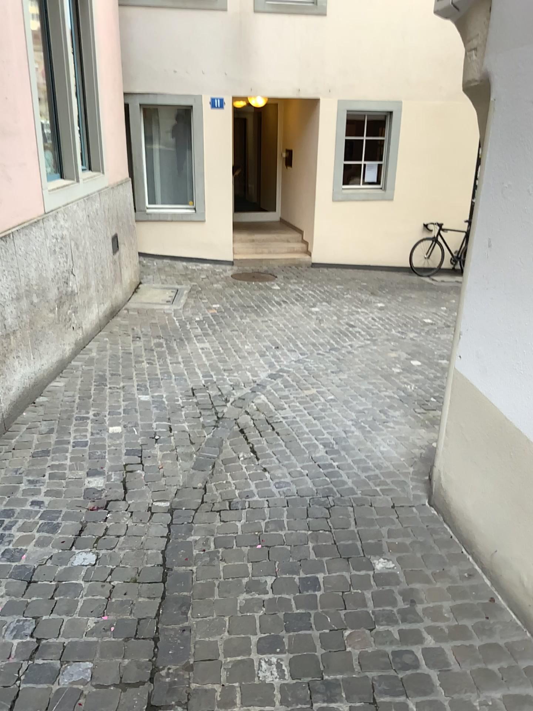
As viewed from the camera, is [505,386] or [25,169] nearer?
[505,386]

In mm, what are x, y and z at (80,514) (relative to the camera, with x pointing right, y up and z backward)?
(-883, -793, -2840)

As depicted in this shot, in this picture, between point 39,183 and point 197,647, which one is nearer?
point 197,647

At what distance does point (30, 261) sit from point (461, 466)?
3030 mm

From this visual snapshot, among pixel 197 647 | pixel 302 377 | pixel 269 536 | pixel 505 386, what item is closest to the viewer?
pixel 197 647

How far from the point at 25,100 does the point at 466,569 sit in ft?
12.2

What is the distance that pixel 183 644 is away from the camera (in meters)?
2.07

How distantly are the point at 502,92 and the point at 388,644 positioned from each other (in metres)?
2.08

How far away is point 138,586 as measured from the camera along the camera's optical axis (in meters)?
2.36

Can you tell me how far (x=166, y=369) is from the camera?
16.2 ft

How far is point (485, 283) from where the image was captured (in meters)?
2.43

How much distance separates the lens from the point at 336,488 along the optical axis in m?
3.11

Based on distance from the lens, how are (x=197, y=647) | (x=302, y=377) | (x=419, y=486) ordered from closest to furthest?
(x=197, y=647) → (x=419, y=486) → (x=302, y=377)

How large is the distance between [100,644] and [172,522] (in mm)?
797

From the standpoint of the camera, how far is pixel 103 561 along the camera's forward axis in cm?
250

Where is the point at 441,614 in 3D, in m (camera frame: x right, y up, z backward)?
(0.65, -0.98, -2.19)

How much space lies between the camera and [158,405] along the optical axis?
4.23m

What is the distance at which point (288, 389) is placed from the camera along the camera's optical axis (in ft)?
15.2

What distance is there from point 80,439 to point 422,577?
2188mm

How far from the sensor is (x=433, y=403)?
447 centimetres

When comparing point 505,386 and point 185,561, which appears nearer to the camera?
point 505,386

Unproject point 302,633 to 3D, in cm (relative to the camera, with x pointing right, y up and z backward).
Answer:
(13, -101, -211)

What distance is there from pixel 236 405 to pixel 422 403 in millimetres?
1400
